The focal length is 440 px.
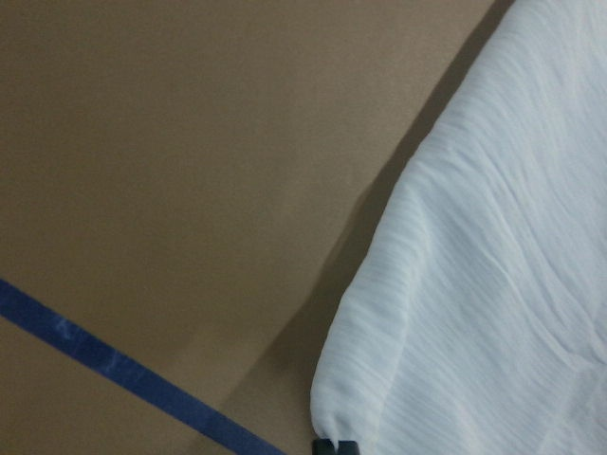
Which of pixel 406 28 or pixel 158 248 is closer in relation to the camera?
pixel 158 248

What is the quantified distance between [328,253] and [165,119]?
82 mm

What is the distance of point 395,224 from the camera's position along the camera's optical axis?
192mm

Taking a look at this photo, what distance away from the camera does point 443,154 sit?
0.668 ft

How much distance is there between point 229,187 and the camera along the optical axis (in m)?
0.168

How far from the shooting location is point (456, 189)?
0.204 meters

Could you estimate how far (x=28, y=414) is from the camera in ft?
0.476

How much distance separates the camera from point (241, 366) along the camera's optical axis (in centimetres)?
17.2

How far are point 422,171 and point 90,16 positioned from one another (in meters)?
0.143

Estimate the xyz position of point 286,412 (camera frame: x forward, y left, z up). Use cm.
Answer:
(18.0, 0.7, -7.5)

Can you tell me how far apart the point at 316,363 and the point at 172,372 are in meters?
0.058

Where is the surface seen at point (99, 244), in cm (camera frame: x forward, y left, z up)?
(15.1, 7.0, -0.5)

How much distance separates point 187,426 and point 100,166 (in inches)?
3.93

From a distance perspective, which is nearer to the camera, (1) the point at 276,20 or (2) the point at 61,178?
(2) the point at 61,178

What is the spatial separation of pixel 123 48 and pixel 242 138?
5.1 centimetres

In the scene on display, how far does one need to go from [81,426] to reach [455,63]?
0.710 ft

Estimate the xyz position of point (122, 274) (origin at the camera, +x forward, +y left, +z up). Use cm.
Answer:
(15.5, 6.3, -1.6)

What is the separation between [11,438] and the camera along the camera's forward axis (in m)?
0.143

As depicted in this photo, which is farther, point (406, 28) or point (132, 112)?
point (406, 28)

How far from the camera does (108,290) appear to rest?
0.153 metres

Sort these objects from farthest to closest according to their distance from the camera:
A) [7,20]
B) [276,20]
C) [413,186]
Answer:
[413,186] → [276,20] → [7,20]

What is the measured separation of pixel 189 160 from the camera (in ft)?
0.532

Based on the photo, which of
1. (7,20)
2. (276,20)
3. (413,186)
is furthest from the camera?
(413,186)
